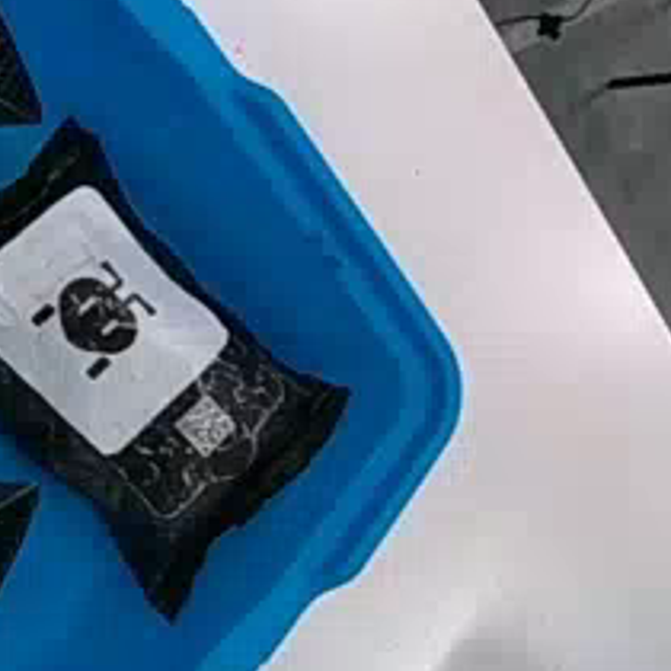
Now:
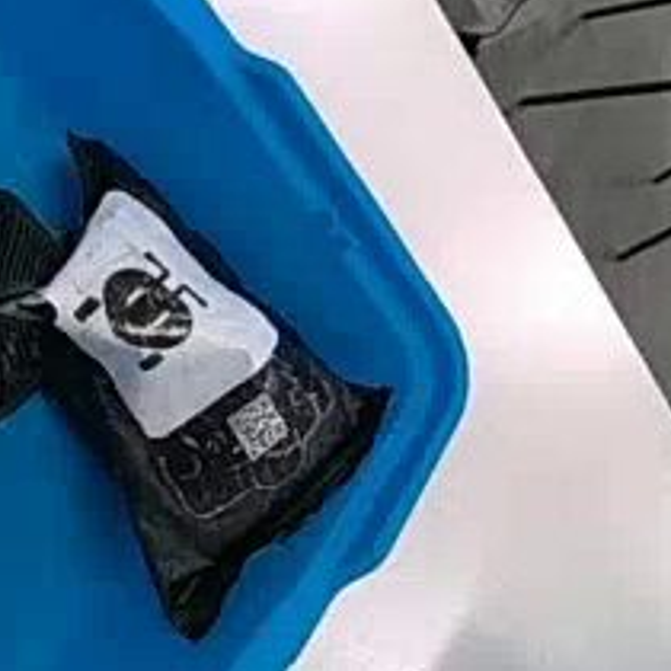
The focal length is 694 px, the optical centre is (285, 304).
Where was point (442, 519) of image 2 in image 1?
[455, 524]
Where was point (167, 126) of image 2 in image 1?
[172, 144]
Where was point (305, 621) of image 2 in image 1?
[276, 622]
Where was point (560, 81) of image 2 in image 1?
[655, 61]
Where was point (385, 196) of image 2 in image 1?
[410, 202]
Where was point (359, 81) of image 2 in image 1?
[389, 86]
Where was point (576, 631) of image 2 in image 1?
[597, 643]
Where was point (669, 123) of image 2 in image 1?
out of view
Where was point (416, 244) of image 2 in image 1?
[442, 250]
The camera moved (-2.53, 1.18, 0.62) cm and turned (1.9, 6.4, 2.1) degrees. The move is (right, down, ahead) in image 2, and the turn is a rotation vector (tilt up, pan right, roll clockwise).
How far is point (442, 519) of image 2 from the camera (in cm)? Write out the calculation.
In image 1: (455, 524)
Lens distortion: small
Corrected for the turn = (455, 524) rotated by (-1.9, -6.4, -2.1) degrees = (384, 540)
Parallax in x = 384 − 442 = -58 px
Pixels from centre = 384 − 285 = 99 px
Depth = (focal length × move right − pixels from centre × move ahead) ÷ parallax = (694 × (-2.53) − 99 × 0.62) ÷ (-58) = (-1755.82 − 61.38) ÷ (-58) = -1817.2 ÷ (-58) = 31.3 cm
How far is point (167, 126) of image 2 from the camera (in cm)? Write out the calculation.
In image 1: (172, 144)
Lens distortion: small
Corrected for the turn = (172, 144) rotated by (-1.9, -6.4, -2.1) degrees = (86, 170)
Parallax in x = 86 − 167 = -81 px
Pixels from centre = 86 − 285 = -199 px
Depth = (focal length × move right − pixels from centre × move ahead) ÷ parallax = (694 × (-2.53) − (-199) × 0.62) ÷ (-81) = (-1755.82 − (-123.38)) ÷ (-81) = -1632.44 ÷ (-81) = 20.2 cm
